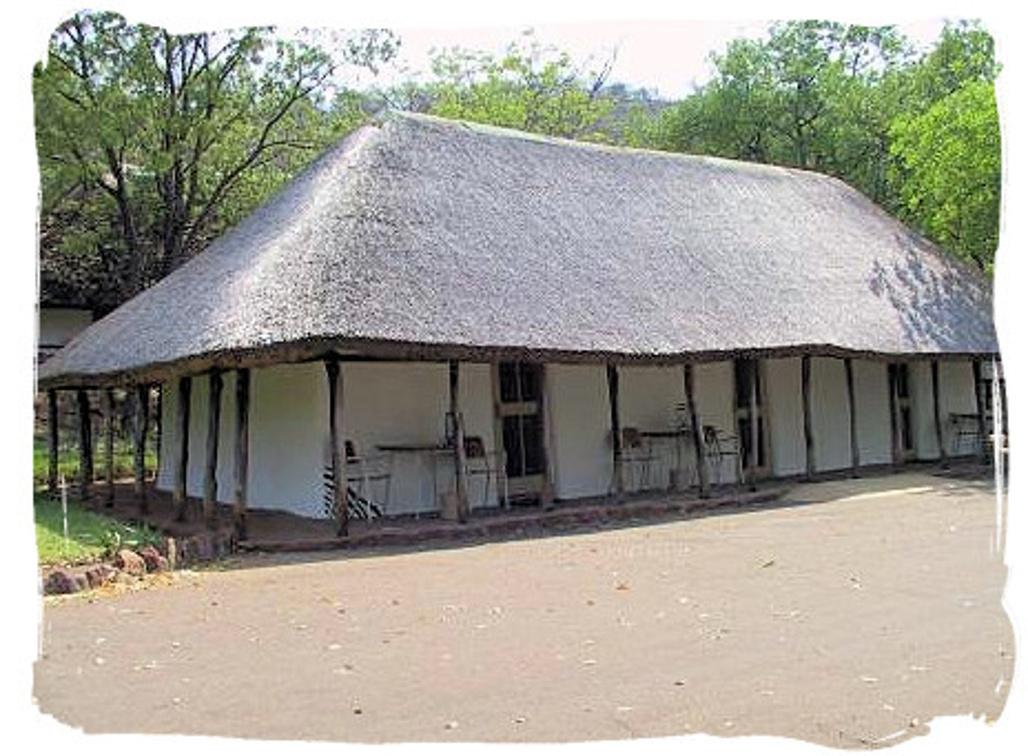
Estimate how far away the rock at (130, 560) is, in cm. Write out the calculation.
Endpoints: (115, 562), (144, 562)
True size ≈ 24.4 cm
Apparent size = 144 − 115 = 29 px
Focal length ≈ 1090 px
Distance from the camera = focal length × true size ÷ apparent size = 1090 × 24.4 ÷ 29 = 917.1 cm
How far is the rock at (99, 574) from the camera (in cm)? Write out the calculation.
Endpoints: (85, 573), (117, 573)
True size ≈ 25.5 cm
Apparent size = 117 − 85 = 32 px
Distance from the camera = focal length × true size ÷ apparent size = 1090 × 25.5 ÷ 32 = 868.6 cm
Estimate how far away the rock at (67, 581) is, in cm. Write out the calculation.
Endpoints: (42, 582), (86, 579)
True size ≈ 33.2 cm
Apparent size = √((86 − 42)² + (582 − 579)²) = 44 px
Distance from the camera = focal length × true size ÷ apparent size = 1090 × 33.2 ÷ 44 = 822.5 cm
